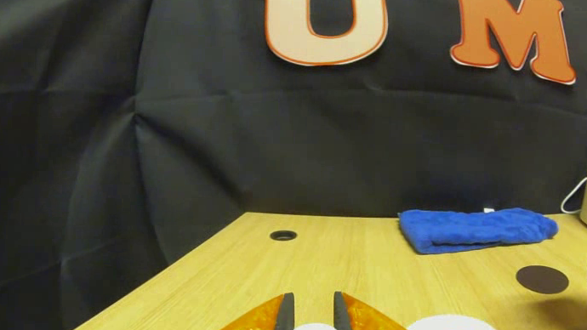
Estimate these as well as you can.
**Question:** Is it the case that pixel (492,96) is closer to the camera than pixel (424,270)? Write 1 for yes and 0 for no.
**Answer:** 0

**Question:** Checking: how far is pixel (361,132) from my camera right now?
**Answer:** Approximately 23.7 inches

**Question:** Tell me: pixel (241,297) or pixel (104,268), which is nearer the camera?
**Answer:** Pixel (241,297)

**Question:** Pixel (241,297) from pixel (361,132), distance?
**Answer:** Approximately 18.1 inches

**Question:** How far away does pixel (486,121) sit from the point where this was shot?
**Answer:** Approximately 19.6 inches

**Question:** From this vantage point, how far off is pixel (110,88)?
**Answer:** Approximately 20.4 inches

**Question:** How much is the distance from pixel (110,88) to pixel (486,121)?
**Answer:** Approximately 34.3 inches

